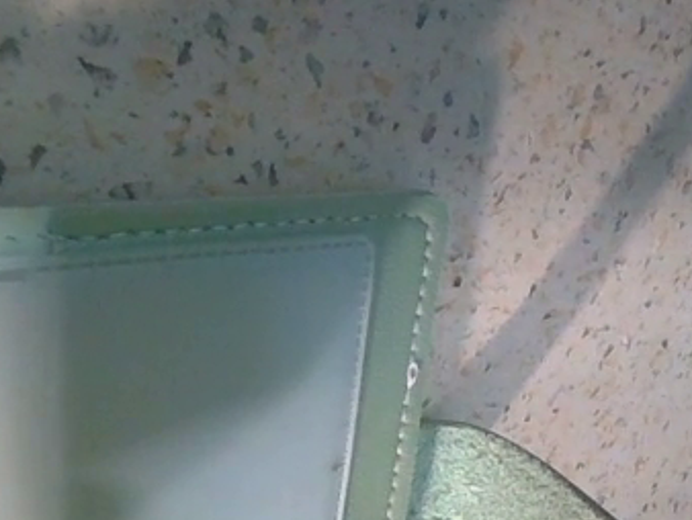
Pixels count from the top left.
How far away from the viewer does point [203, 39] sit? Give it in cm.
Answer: 9.4
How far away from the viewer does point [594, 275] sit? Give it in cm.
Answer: 16.2
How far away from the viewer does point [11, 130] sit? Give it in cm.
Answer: 8.3
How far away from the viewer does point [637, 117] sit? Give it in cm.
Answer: 15.6
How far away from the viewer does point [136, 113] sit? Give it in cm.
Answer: 9.1
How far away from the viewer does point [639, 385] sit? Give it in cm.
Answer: 19.0
